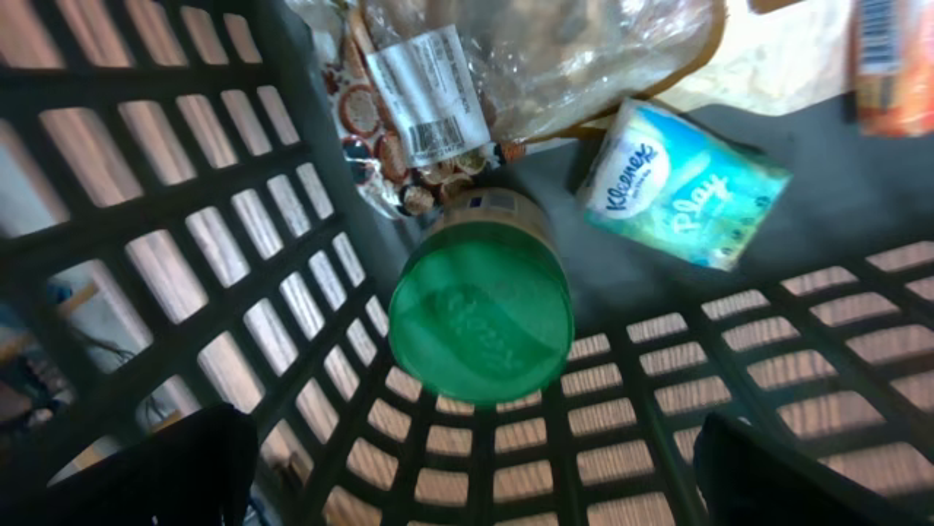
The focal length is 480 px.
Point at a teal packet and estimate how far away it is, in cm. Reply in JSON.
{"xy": [679, 192], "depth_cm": 19.6}
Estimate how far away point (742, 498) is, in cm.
8.1
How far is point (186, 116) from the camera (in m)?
0.154
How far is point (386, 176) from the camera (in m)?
0.216
